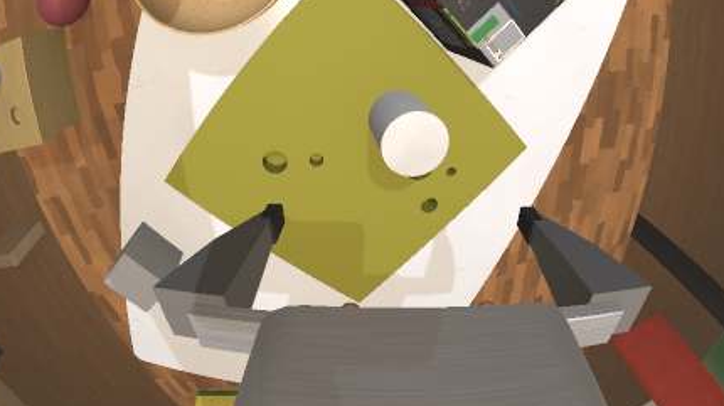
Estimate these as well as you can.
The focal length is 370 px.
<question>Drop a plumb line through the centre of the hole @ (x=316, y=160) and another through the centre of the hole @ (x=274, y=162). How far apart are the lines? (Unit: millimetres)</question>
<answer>24 mm.</answer>
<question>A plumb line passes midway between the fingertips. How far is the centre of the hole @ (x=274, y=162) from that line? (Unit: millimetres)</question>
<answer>60 mm.</answer>
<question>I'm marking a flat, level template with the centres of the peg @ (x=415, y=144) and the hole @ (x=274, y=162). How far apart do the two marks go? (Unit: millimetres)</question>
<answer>74 mm.</answer>
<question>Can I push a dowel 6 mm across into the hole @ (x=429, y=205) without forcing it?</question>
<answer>Yep.</answer>
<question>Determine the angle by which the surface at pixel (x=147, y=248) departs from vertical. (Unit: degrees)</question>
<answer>0 deg.</answer>
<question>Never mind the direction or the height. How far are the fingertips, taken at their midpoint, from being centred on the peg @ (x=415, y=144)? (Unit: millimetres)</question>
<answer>25 mm.</answer>
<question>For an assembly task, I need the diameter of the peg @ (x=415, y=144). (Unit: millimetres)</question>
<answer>33 mm.</answer>
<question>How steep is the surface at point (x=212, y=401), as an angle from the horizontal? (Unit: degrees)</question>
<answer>89 deg.</answer>
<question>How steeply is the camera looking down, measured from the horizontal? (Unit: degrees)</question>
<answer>59 deg.</answer>
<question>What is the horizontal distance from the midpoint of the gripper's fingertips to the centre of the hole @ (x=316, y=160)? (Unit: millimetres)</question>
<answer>36 mm.</answer>
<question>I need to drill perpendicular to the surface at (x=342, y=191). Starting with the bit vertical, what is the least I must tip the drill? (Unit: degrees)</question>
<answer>0 deg.</answer>
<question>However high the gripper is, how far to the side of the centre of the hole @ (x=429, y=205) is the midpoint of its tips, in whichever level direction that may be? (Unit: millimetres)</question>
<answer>50 mm.</answer>
